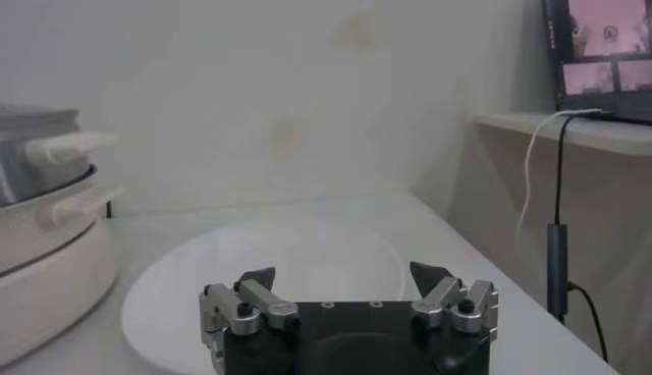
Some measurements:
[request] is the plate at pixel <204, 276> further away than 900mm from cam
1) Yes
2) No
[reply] 2
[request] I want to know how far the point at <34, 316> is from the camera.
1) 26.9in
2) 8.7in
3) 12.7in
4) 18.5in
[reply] 3
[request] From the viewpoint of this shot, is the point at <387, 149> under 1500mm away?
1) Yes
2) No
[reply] 1
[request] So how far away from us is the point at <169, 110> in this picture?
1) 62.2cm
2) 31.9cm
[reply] 1
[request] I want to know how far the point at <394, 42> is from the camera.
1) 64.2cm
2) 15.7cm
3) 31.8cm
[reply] 1
